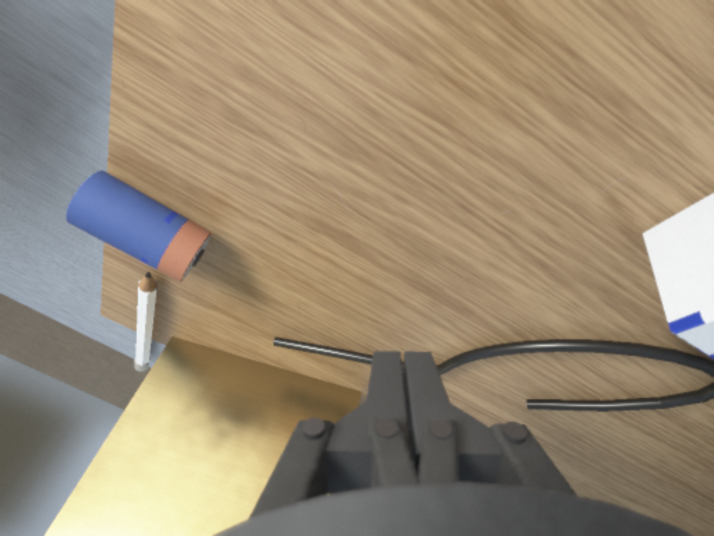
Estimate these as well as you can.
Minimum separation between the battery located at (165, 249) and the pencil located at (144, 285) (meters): 0.04
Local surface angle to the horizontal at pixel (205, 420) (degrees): 90
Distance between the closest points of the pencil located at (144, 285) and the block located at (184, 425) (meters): 0.01
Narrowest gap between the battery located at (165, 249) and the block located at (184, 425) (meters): 0.11
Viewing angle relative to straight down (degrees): 50
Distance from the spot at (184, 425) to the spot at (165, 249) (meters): 0.13
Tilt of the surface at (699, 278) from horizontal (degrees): 90
